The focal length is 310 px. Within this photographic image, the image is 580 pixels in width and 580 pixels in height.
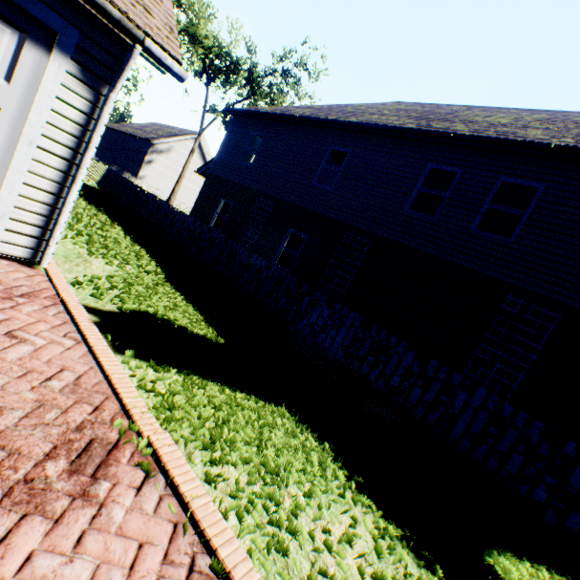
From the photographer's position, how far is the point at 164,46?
4130 mm

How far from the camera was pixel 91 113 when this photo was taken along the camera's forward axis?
13.3ft

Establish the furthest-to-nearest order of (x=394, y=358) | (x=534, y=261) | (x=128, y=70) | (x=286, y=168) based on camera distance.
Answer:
(x=286, y=168)
(x=534, y=261)
(x=394, y=358)
(x=128, y=70)

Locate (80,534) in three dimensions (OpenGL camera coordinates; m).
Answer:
(-1.19, -1.39, -1.75)

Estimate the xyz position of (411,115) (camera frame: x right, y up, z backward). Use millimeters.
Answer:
(4847, 7007, -12188)

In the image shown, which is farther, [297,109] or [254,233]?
[297,109]

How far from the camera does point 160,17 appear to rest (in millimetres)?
4392

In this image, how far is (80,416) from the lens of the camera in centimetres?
247

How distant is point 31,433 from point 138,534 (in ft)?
3.42

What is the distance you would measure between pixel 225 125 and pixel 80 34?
93.6 ft

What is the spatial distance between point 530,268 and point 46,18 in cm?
991

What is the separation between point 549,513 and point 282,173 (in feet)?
41.3

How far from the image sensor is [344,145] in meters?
11.4

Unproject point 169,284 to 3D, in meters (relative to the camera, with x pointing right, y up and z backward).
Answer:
(-2.38, 0.12, -6.01)

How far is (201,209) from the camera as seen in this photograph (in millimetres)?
16087

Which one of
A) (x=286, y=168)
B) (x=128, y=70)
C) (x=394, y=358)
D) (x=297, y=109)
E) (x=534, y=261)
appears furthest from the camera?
(x=297, y=109)

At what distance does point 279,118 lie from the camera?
43.9 feet

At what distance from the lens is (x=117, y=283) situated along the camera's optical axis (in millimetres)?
5102

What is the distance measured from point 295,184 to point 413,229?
535 centimetres

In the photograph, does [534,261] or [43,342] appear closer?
[43,342]

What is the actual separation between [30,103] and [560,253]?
1026 cm

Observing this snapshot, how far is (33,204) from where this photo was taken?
4068mm

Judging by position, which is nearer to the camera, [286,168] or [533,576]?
[533,576]
